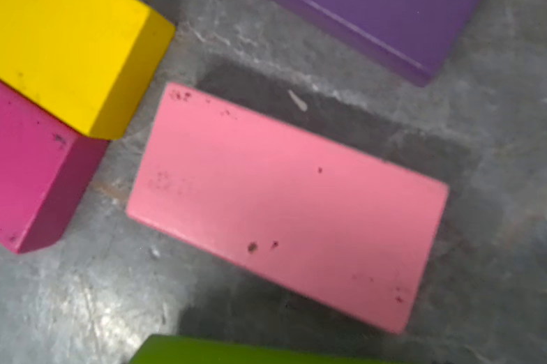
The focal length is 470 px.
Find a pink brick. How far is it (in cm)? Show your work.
Pixel: (288, 208)
Edge pixels: (143, 155), (427, 261)
Size in pixels = sqrt((427 - 143)^2 + (261 - 155)^2) = 303 px
Physical size ≈ 6.0 cm
Depth = focal length * physical size / size in pixels = 470 * 6.0 / 303 = 9.3 cm
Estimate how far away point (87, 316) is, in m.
0.12
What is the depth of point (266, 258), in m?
0.09
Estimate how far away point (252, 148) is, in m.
0.10
